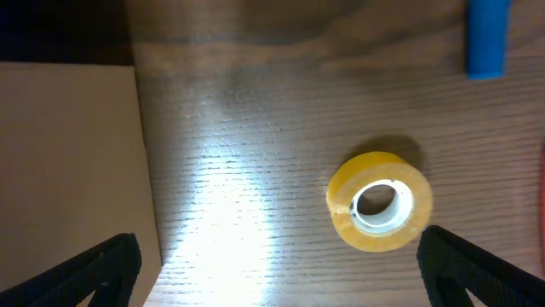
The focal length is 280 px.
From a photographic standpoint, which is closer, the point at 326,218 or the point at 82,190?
the point at 82,190

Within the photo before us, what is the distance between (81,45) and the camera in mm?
146

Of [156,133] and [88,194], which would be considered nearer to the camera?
[88,194]

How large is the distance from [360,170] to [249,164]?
63mm

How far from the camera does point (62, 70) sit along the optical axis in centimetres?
9.6

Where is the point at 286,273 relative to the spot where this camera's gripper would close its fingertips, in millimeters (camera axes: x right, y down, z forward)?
(12, 48, 94)

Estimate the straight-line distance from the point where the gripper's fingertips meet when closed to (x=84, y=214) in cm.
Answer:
7.5

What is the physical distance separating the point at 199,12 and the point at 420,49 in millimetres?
116

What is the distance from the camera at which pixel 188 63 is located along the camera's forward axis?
0.484 feet

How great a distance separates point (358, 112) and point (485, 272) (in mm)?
102

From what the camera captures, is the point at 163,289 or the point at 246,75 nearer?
the point at 246,75

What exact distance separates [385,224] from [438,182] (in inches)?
1.68

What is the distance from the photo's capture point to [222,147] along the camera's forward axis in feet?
0.530

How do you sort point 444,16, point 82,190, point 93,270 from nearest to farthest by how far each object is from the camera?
point 93,270 < point 82,190 < point 444,16

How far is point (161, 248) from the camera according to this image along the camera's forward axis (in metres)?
0.184

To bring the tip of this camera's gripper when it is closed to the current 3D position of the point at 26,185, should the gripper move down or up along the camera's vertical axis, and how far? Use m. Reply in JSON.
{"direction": "up", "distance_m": 0.025}

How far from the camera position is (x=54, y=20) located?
0.142 m

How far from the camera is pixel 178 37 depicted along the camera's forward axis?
0.471ft

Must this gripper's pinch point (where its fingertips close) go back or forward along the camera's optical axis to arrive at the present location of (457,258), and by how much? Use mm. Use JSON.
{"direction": "back", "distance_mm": 19}

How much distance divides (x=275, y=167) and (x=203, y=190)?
0.154 ft

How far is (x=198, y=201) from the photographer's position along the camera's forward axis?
0.173 meters

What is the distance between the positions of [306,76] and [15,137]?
122 millimetres

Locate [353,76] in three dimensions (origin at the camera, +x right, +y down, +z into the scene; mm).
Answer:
(45, -41, 148)

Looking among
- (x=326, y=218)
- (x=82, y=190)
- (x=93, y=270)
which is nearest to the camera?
(x=93, y=270)

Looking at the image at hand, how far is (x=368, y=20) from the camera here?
0.140 m

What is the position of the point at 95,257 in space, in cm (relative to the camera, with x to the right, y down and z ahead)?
(-4.7, 2.8, 7.4)

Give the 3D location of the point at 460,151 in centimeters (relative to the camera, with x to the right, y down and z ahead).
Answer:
(11.1, -0.1, 16.0)
